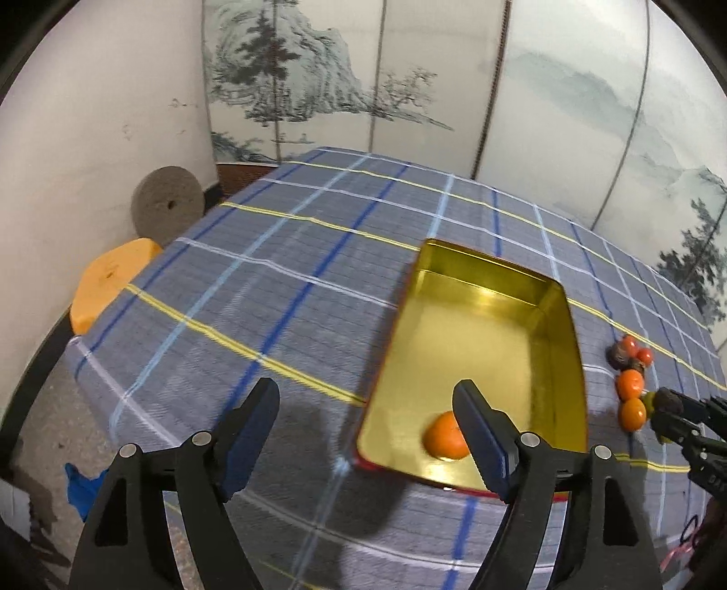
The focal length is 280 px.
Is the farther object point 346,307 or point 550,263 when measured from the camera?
point 550,263

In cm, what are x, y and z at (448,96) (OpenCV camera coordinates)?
(28.3, -70.9, 71.0)

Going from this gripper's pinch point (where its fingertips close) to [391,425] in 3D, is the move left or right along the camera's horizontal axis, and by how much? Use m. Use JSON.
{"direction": "right", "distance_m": 0.022}

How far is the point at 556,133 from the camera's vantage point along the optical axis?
0.593 meters

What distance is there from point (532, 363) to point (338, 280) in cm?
22.8

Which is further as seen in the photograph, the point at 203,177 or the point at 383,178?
the point at 203,177

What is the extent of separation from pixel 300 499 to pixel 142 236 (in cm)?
150.5

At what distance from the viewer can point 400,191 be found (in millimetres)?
471

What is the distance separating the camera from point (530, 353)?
0.255 meters

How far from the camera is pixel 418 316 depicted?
278 mm

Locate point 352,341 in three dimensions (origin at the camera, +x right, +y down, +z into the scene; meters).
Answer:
(-0.010, 0.032, 0.254)

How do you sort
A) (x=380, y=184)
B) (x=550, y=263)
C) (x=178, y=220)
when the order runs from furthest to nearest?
(x=178, y=220), (x=380, y=184), (x=550, y=263)

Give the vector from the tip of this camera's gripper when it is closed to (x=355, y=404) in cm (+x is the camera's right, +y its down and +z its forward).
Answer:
(-0.7, 4.4, 8.3)

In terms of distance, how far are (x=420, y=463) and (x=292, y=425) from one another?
0.337 feet

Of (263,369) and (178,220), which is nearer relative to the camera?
(263,369)

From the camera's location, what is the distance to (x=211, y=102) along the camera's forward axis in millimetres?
1069

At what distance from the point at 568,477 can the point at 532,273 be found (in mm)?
269

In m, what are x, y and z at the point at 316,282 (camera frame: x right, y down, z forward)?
(-0.052, -0.026, 0.302)

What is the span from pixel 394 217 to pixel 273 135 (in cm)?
115.9

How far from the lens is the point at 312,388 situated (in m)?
0.221

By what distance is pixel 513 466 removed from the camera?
0.063m

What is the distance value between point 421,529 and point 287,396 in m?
0.149

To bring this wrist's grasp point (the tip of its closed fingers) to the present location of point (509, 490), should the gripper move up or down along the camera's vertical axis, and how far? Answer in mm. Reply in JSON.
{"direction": "down", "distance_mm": 17}

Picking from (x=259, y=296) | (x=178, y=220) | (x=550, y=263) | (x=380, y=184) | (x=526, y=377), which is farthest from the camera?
(x=178, y=220)

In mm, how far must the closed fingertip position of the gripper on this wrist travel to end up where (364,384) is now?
101

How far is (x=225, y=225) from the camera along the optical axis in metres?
0.370

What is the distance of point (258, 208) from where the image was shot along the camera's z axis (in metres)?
0.407
